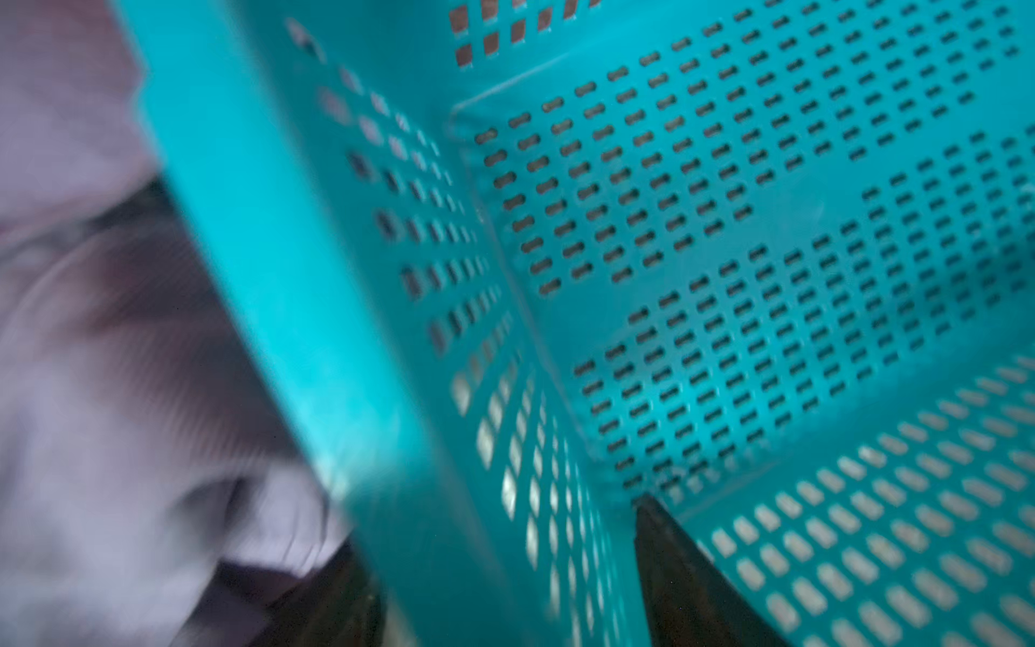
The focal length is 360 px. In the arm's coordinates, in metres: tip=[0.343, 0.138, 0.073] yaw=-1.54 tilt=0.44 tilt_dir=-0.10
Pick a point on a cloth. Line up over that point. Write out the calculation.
Cloth: pixel (84, 392)
Where the gripper would land: (498, 434)
Gap right in the picture ≈ -0.075 m
Gap up in the picture ≈ 0.038 m
Picture right, in the arm's axes = (cos(yaw), sin(yaw)) = (cos(-1.54), sin(-1.54)) = (0.031, -1.000)
Picture up, in the arm's axes = (-sin(yaw), cos(yaw)) = (1.000, 0.031)
Move = gap right * picture right + gap up * picture up = -0.075 * (0.031, -1.000) + 0.038 * (1.000, 0.031) = (0.036, 0.076) m
Goal = tip + move = (0.343, 0.138) + (0.036, 0.076) = (0.379, 0.214) m
Length of the move = sqrt(0.036^2 + 0.076^2) = 0.084 m
Lined up before the move (within 0.02 m)? 0.084 >= 0.02, so no
